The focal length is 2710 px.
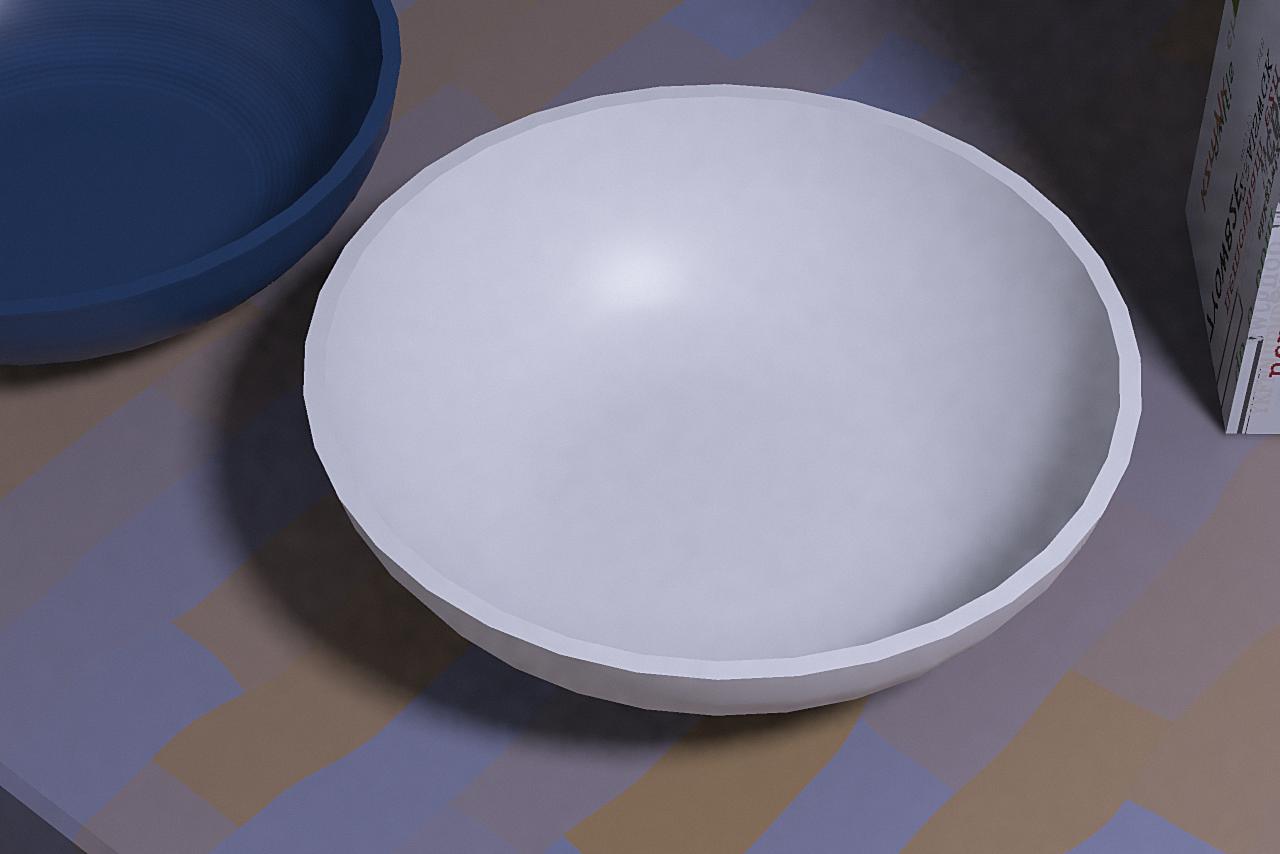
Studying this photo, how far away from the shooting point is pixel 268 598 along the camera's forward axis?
1.317 feet

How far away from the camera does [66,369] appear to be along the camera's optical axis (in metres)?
0.434

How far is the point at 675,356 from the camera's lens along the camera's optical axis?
430 millimetres

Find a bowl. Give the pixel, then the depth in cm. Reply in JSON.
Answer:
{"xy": [722, 395], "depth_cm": 42.4}

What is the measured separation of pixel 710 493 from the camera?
0.410 metres

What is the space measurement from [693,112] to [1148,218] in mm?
85

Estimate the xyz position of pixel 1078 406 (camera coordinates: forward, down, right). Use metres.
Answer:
(0.396, -0.003, 0.064)

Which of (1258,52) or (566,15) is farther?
(566,15)

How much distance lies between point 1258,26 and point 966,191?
5.0 cm

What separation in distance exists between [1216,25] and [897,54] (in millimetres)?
59

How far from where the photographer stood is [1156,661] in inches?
15.47

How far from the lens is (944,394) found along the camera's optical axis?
41.8 cm

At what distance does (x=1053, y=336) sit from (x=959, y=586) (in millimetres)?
43

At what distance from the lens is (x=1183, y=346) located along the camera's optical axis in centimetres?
43.7

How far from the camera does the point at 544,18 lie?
1.628ft

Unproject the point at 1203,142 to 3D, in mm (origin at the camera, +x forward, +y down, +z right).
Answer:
(443, -46, 92)

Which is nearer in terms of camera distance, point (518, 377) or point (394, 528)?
point (394, 528)

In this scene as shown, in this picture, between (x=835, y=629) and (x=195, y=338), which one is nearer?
(x=835, y=629)
